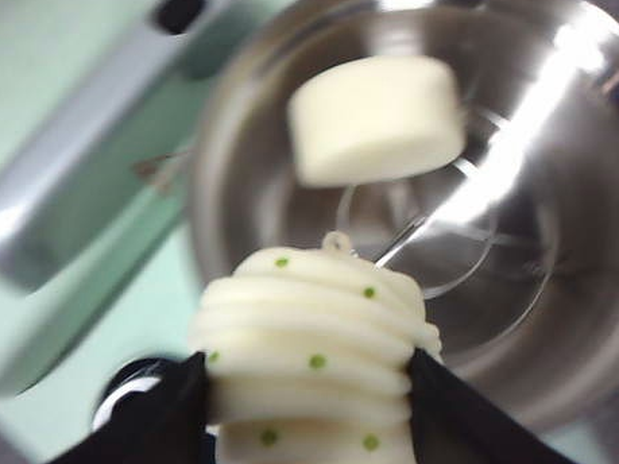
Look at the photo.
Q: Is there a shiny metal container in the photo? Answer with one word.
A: Yes
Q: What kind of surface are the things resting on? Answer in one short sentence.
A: They are on a pale green surface.
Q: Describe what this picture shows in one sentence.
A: A gripper holds a cream-coloured ridged bun with green dots beside a round metal pot or bowl, with a smooth plain bun also in view.
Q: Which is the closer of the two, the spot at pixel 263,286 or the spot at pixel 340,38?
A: spot at pixel 263,286
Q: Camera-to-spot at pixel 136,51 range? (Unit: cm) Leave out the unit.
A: 22.0
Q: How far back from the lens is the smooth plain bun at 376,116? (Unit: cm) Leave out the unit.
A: 20.9
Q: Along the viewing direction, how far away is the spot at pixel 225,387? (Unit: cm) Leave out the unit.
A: 11.5
